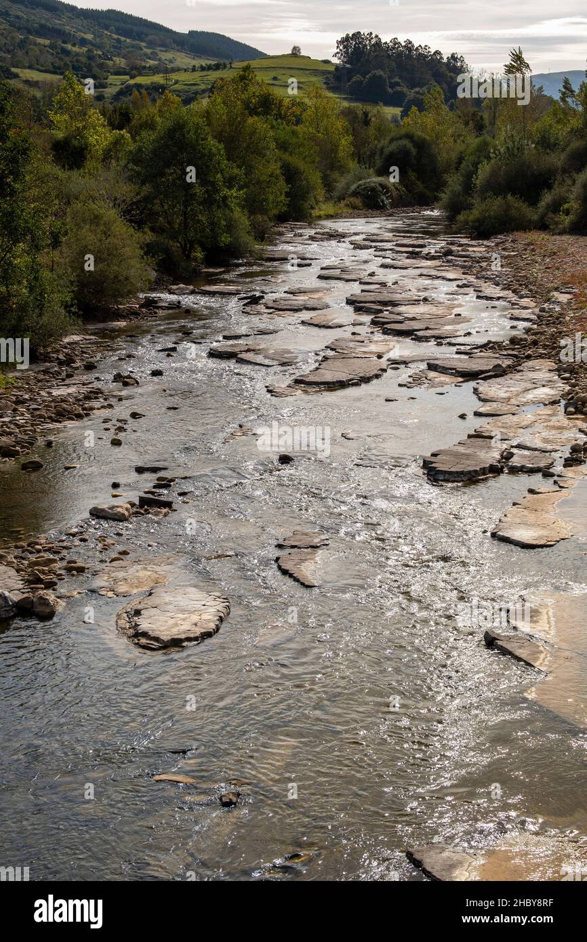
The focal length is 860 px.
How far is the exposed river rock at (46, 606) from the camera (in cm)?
789.5
